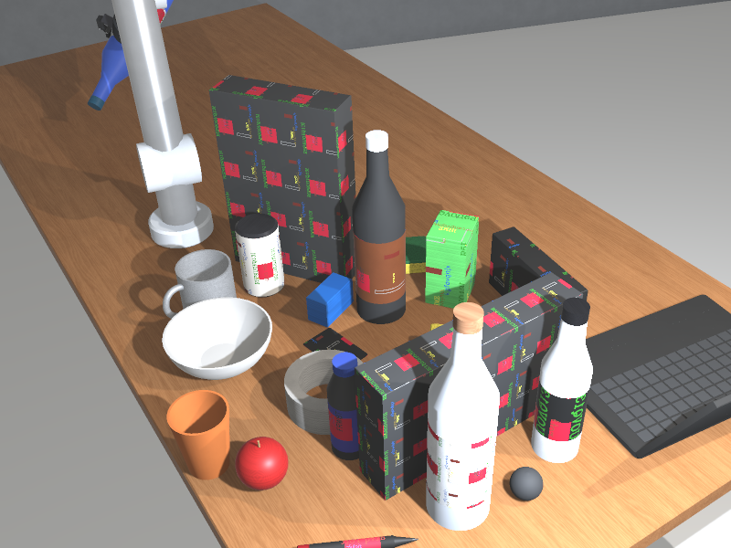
### What's the distance to the surface at [445, 430] from the camera position?
A: 0.88 meters B: 0.54 meters
A

### depth from camera for the cup located at [208, 445]
A: 1.00 meters B: 1.43 meters
A

### What's the distance to the bottle located at [379, 238] from the camera position?
A: 3.67 meters B: 2.08 meters C: 1.18 meters D: 0.67 meters
C

### Work out how far the box located at [450, 258] is from the camera's viewpoint.
A: 1.24 meters B: 7.95 meters C: 2.31 meters D: 4.28 meters
A

### How much greater is the camera distance to the surface at [704, 257] than to the surface at [565, 336]?
A: 3.43 meters B: 1.57 meters
B

### Is the surface at [489, 361] farther from the camera than the surface at [425, 229]?
A: No B: Yes
A

### Which is the closer of the two, the surface at [18, 302] or the surface at [492, 258]?
A: the surface at [492, 258] B: the surface at [18, 302]
A

